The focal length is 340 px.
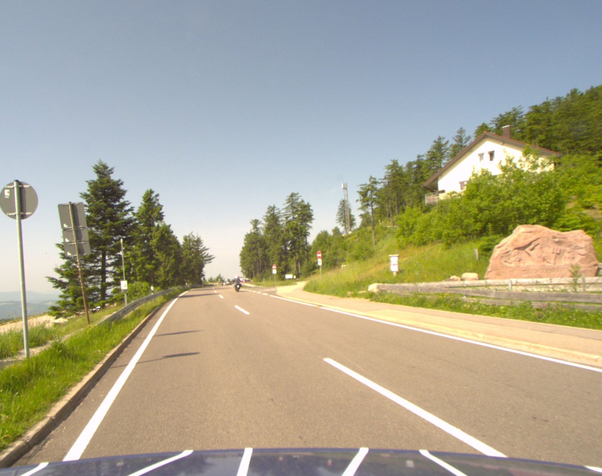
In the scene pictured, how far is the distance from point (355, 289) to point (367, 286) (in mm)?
831

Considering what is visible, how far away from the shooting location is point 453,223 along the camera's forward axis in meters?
26.0

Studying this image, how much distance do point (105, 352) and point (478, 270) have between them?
54.6ft

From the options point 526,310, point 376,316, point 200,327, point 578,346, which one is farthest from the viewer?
point 376,316

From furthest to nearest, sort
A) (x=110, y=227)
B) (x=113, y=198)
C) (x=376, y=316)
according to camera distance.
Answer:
(x=113, y=198) > (x=110, y=227) > (x=376, y=316)

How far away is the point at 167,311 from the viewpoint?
16640mm

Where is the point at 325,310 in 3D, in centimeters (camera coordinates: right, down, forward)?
(94, 313, 1460)

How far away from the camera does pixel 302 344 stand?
312 inches

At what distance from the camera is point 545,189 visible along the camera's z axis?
21.7 m

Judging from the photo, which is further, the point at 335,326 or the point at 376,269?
the point at 376,269

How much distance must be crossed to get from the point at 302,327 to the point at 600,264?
14669mm

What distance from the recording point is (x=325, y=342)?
26.6 ft

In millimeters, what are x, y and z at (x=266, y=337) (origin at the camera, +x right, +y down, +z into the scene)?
(-975, 2655, 8823)

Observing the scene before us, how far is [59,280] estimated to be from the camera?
878 inches

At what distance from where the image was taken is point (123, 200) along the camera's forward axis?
88.3ft

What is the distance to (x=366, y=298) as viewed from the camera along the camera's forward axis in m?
17.7

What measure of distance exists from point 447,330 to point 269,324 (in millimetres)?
5109

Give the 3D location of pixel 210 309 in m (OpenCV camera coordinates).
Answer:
(-4.73, 3.66, 16.64)

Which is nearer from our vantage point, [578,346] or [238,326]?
[578,346]

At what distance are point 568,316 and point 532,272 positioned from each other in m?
7.91

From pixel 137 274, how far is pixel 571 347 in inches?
1439

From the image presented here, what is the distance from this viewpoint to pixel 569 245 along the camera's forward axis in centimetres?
1576

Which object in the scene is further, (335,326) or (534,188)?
(534,188)
